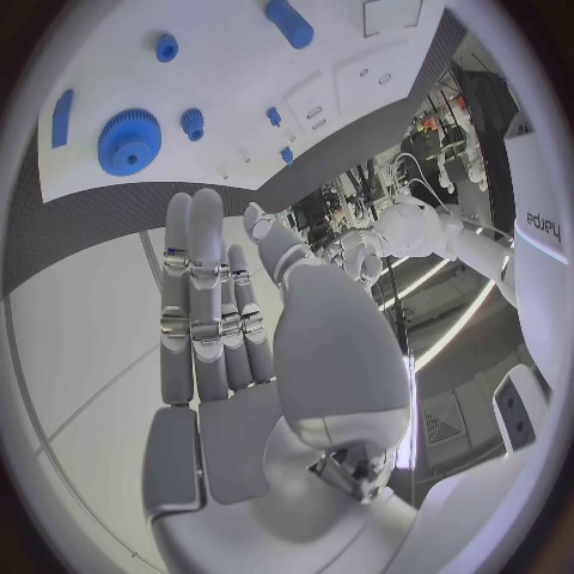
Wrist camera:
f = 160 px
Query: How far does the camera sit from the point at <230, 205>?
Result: Looks like 41.2 cm.
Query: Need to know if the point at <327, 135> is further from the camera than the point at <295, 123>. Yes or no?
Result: yes
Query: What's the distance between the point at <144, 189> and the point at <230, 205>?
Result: Somewhere around 26.7 cm.
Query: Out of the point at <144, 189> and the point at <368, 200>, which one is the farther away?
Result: The point at <368, 200> is deeper.
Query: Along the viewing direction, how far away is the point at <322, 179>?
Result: About 58.5 cm.
